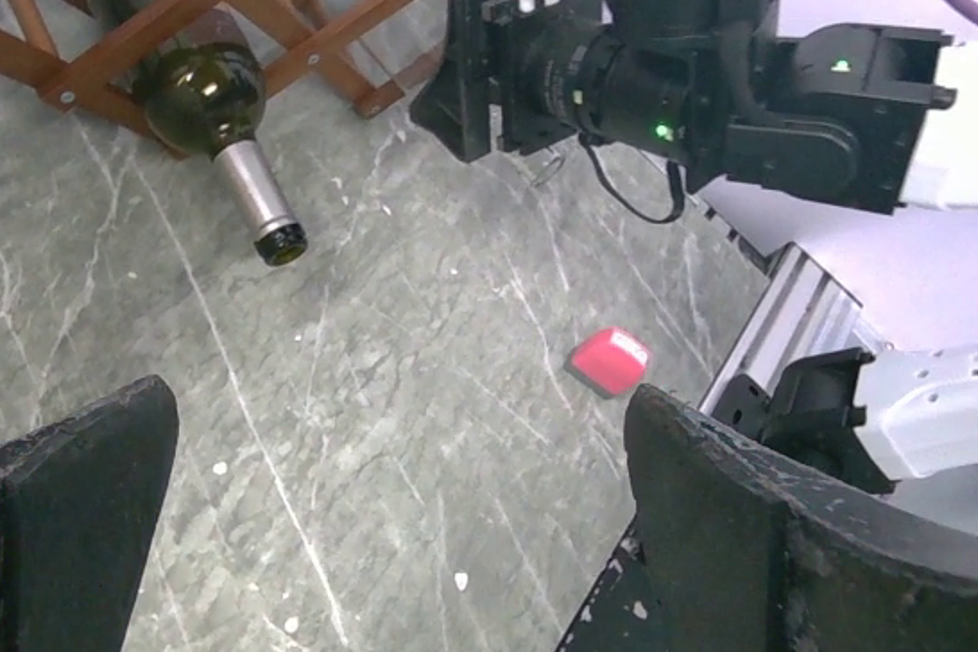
right shift needed to reach the wine bottle?

No.

How far forward is the wine bottle, measured from the fingertips along where the gripper points, in centimetres? Roughly is fine. Leave out the unit.

29

